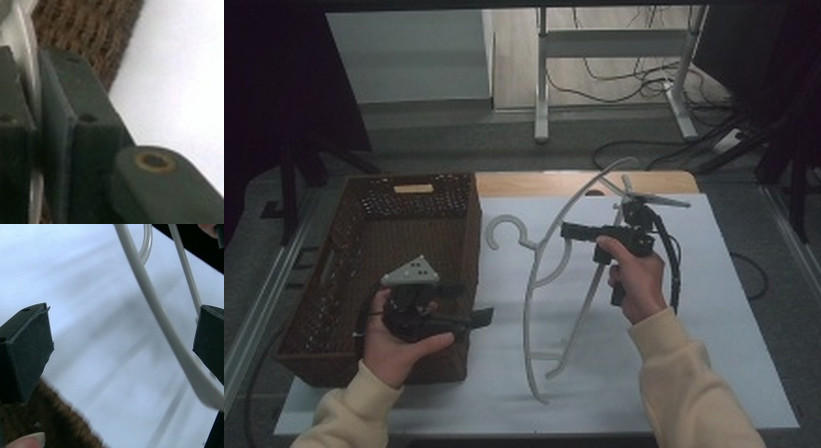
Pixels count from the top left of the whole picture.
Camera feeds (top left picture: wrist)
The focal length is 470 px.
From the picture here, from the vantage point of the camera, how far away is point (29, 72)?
10.6cm

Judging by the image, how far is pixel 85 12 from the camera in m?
0.320

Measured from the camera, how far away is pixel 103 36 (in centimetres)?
33.1

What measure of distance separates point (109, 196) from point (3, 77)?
0.108ft

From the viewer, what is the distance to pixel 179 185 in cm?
7.1

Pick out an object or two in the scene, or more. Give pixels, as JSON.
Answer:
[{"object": "white plastic clothes hanger", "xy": [1, 36]}]

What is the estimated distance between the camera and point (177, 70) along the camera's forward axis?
0.314 m

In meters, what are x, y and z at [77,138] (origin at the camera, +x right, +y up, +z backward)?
(-0.006, -0.004, -0.079)

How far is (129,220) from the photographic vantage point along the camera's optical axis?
0.070 meters

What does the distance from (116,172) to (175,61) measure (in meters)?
0.250

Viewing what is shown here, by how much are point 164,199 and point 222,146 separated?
213 mm

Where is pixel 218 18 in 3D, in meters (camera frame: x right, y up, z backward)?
(0.062, 0.057, -0.310)

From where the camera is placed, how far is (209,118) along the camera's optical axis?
0.941 ft

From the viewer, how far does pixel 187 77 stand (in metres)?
0.307

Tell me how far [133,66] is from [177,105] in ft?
0.162
